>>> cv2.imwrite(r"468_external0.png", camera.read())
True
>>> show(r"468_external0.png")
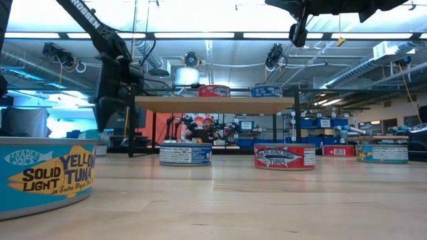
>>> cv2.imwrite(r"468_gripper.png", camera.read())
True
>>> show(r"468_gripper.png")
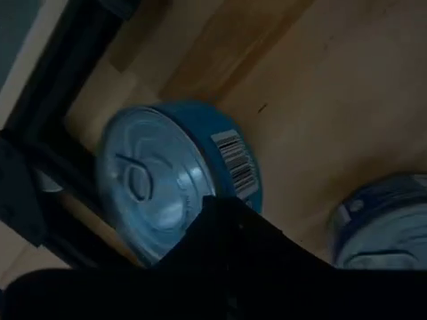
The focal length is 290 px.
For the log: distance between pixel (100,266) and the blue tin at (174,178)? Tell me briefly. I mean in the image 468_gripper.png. Around 12.8 centimetres, point to point.
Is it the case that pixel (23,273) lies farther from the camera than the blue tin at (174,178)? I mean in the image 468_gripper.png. Yes.
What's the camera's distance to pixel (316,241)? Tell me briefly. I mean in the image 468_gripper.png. Its depth is about 18.2 centimetres.
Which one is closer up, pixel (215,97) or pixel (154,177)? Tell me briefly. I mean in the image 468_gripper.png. Pixel (154,177) sits closer.
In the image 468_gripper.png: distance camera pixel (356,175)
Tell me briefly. Depth: 16.2 centimetres.
